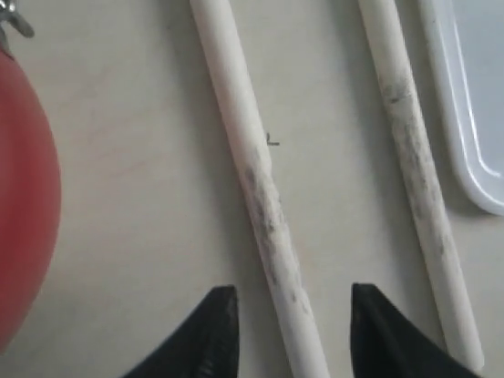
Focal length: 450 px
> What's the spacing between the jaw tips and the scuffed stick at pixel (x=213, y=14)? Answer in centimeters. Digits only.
11.7
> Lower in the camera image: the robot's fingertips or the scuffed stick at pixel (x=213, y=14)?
the robot's fingertips
